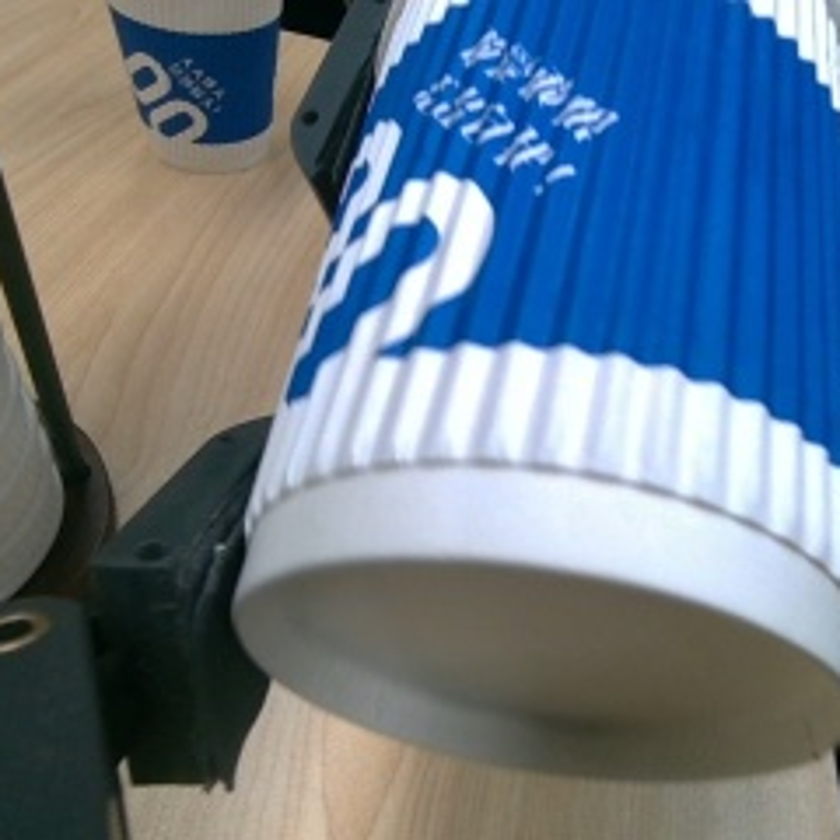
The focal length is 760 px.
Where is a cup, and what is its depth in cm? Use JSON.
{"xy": [197, 43], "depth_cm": 31.7}
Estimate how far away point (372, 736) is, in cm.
19.8
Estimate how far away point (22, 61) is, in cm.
40.3
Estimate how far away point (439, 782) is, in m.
0.19
